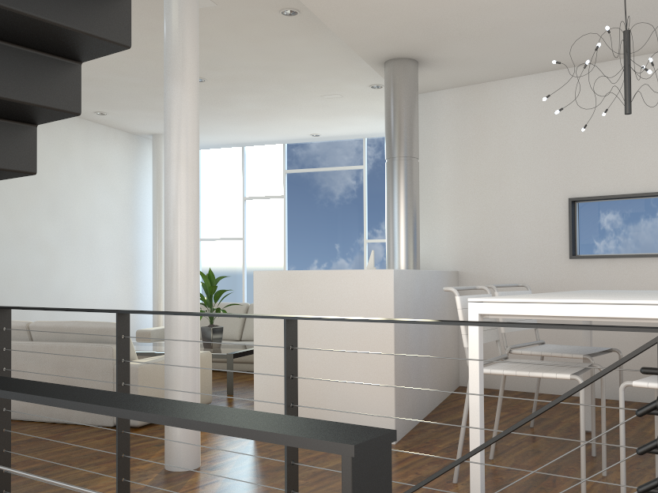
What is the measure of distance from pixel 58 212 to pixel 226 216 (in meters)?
2.34

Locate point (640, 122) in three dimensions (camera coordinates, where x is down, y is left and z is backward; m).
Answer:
(-0.79, -1.97, -4.39)

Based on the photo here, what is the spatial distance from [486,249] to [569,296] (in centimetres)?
245

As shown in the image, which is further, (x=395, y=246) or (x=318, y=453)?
(x=395, y=246)

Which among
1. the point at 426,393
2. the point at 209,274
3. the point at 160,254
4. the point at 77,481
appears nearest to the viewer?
the point at 77,481

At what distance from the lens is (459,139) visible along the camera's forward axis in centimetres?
514

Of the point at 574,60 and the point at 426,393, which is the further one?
the point at 574,60

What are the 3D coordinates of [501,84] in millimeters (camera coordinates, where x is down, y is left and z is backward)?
(-1149, -1228, -4961)

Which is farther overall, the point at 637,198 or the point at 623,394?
the point at 637,198

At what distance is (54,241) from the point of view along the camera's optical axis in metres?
6.71

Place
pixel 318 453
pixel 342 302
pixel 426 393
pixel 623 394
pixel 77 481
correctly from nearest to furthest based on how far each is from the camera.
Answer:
pixel 623 394
pixel 77 481
pixel 318 453
pixel 342 302
pixel 426 393

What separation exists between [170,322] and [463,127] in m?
2.97

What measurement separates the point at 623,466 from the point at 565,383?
93.3 inches

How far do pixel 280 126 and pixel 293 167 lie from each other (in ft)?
3.30

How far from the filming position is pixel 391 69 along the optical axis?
4.50 meters

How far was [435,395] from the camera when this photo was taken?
4.25m

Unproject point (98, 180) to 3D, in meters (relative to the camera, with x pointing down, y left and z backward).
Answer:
(-0.68, 2.37, -7.32)

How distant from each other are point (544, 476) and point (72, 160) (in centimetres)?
566

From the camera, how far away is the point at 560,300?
227 cm

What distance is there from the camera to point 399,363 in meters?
3.45

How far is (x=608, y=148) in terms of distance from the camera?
4.50 m

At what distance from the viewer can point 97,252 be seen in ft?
23.9

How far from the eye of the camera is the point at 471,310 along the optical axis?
246 cm
